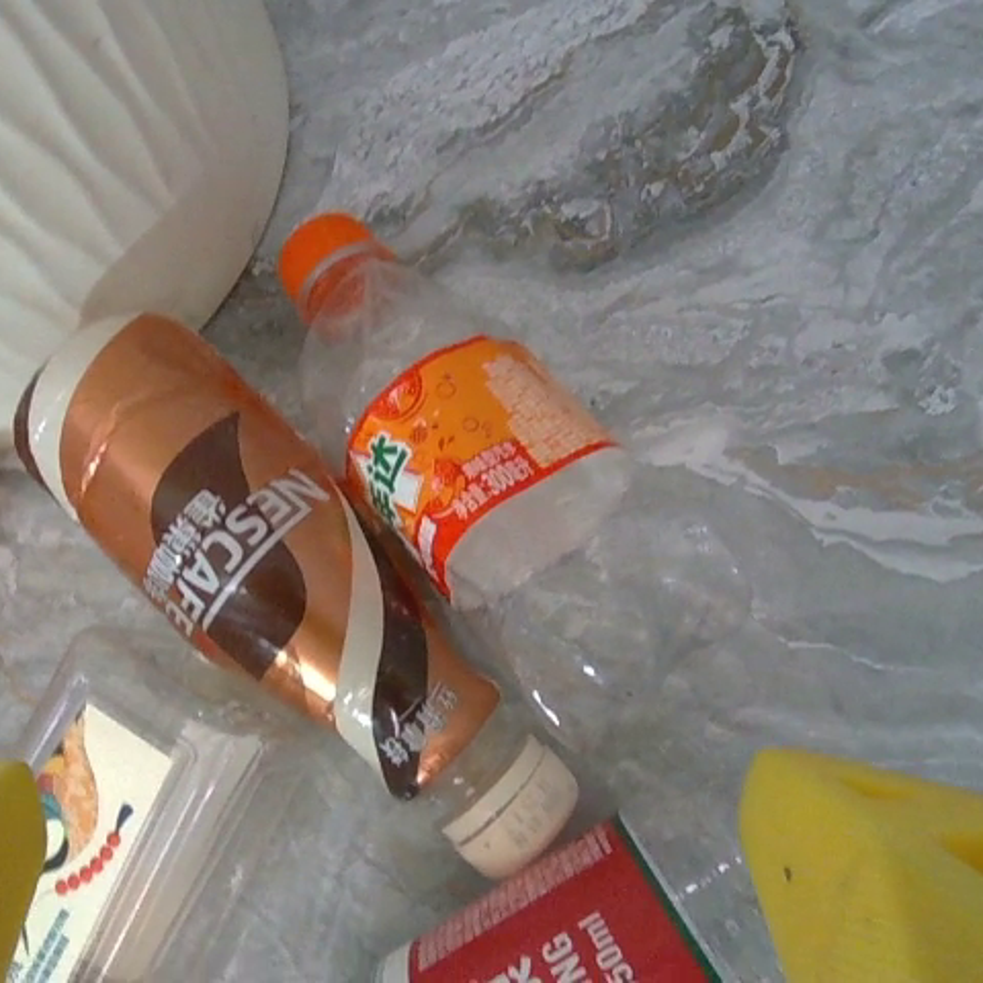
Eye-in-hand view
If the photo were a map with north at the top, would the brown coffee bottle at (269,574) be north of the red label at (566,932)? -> yes
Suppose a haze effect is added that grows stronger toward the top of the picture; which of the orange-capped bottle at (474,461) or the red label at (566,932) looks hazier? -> the orange-capped bottle
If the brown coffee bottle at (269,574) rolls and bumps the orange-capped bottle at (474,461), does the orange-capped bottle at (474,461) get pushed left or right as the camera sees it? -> right
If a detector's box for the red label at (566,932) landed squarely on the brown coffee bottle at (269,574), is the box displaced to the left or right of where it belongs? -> left
